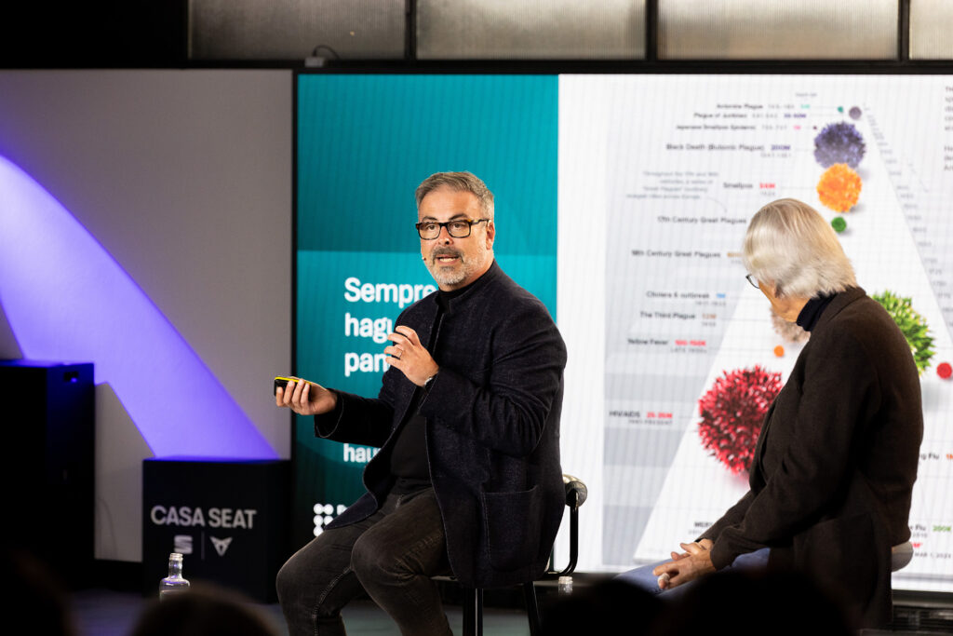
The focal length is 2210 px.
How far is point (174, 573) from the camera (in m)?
6.86
